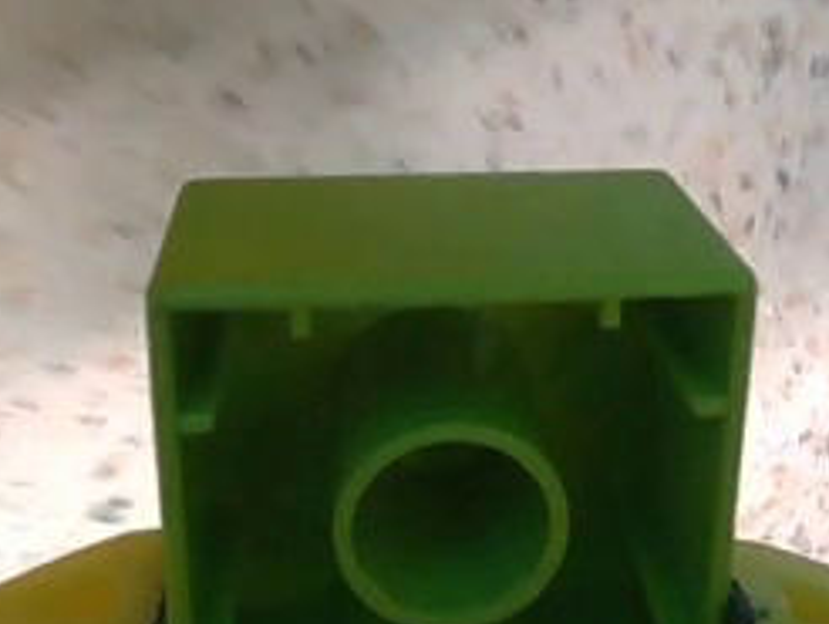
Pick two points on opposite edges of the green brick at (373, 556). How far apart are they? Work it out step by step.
True span ≈ 3.2 cm
Opposite edges: (173, 556), (729, 556)
Span in the image = 729 − 173 = 556 px
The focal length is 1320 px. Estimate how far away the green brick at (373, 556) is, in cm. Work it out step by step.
Distance from the camera = focal length × true span ÷ span in the image = 1320 × 3.2 ÷ 556 = 7.6 cm
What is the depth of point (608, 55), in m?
0.153
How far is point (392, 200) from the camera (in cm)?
8.7
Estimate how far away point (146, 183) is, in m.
0.144
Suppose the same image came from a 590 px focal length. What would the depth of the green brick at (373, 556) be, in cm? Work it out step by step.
Distance from the camera = focal length × true span ÷ span in the image = 590 × 3.2 ÷ 556 = 3.4 cm
